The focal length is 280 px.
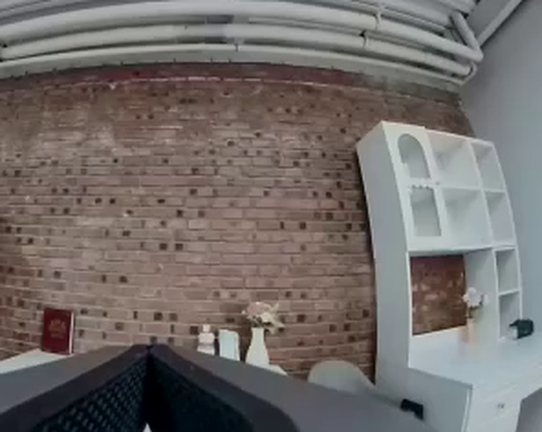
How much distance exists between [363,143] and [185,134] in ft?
3.250

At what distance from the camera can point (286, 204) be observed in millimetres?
1526

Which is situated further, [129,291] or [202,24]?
[202,24]

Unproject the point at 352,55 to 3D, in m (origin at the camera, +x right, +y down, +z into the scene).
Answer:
(0.590, -1.009, 1.762)

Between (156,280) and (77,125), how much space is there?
1.032 metres

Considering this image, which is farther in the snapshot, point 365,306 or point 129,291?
point 365,306

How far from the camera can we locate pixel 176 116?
1.472 m

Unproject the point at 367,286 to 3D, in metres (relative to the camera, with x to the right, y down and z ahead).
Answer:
(0.522, 0.367, 1.552)

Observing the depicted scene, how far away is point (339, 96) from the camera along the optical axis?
1829mm

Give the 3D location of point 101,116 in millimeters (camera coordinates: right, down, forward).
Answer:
(-944, -603, 1341)

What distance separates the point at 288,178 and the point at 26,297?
5.077 ft

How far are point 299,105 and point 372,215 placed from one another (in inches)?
30.09

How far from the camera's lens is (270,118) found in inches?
64.37

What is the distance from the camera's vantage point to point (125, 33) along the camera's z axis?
1.226 m

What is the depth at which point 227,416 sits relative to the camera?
0.066 meters

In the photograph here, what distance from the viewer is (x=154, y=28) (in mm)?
1272

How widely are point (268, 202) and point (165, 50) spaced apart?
1.068 m

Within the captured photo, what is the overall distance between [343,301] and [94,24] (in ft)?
6.614

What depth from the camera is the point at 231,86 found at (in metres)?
1.624

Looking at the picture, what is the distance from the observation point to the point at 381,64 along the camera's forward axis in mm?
1847
